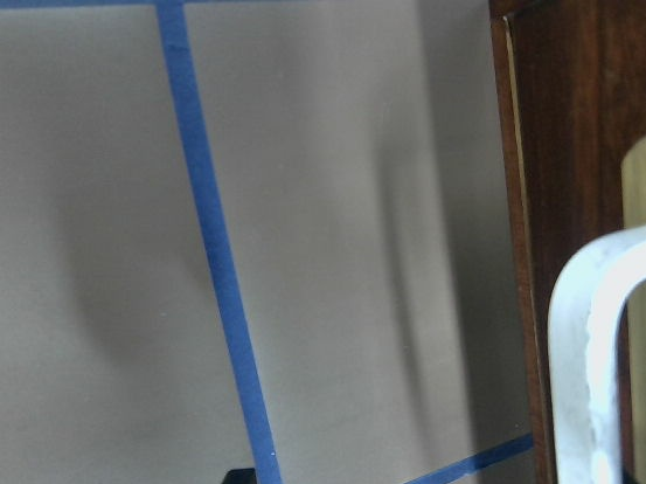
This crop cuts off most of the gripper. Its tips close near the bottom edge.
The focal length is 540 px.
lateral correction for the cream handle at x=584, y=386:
right by 0.036 m
